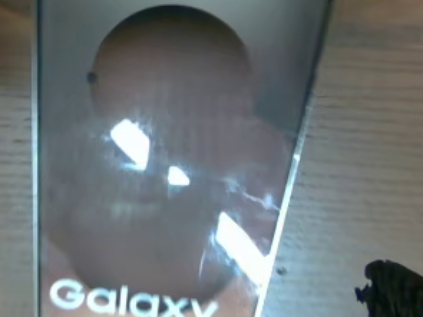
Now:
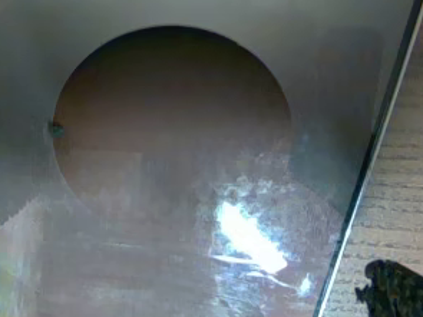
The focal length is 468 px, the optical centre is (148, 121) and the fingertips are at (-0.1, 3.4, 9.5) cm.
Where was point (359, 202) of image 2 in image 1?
[304, 137]
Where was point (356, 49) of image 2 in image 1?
[299, 26]
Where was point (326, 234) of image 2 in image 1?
[281, 159]
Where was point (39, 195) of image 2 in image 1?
[77, 133]
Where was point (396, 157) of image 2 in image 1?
[332, 105]
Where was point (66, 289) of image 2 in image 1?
[93, 204]
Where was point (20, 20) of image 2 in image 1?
[72, 4]
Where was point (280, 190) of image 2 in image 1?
[247, 124]
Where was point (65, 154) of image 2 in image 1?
[98, 97]
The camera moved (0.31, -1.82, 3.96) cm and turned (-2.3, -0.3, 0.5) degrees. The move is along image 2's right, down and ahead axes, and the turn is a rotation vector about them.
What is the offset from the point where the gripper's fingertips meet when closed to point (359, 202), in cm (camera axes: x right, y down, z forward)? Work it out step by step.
Same point in image 1: (304, 137)
Lens distortion: small
Without the rotation = (304, 137) rotated by (2.3, 0.3, -0.5) degrees = (307, 117)
Shift in y = 117 − 202 = -85 px
Pixels from centre = 117 − 121 = -4 px
Depth = (focal length × move down − pixels from centre × move ahead) ÷ shift = (468 × (-1.82) − (-4) × 3.96) ÷ (-85) = (-851.76 − (-15.84)) ÷ (-85) = -835.92 ÷ (-85) = 9.8 cm
Right of the camera = (x − centre x) × depth ÷ focal length = (359 − 148) × 9.8 ÷ 468 = 4.4 cm
Down from the camera = (y − centre y) × depth ÷ focal length = (202 − 121) × 9.8 ÷ 468 = 1.7 cm
Offset = (right, down, depth) − fingertips = (4.4, 1.7, 9.8) − (-0.1, 3.4, 9.5) = (4.5, -1.7, 0.3) cm
If I closed now, would that point be between the fingertips? maybe
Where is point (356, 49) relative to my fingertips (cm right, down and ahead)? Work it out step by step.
Same point in image 1: (299, 26)
Lens distortion: small
Without the rotation = (299, 26) rotated by (2.3, 0.3, -0.5) degrees = (302, 5)
Shift in x = 302 − 356 = -54 px
Pixels from centre = 302 − 148 = 154 px
Depth = (focal length × move right − pixels from centre × move ahead) ÷ shift = (468 × 0.31 − 154 × 3.96) ÷ (-54) = (145.08 − 609.84) ÷ (-54) = -464.76 ÷ (-54) = 8.6 cm
Right of the camera = (x − centre x) × depth ÷ focal length = (356 − 148) × 8.6 ÷ 468 = 3.8 cm
Down from the camera = (y − centre y) × depth ÷ focal length = (49 − 121) × 8.6 ÷ 468 = -1.3 cm
Offset = (right, down, depth) − fingertips = (3.8, -1.3, 8.6) − (-0.1, 3.4, 9.5) = (3.9, -4.7, -0.9) cm
If I closed now, would that point be between the fingertips? no
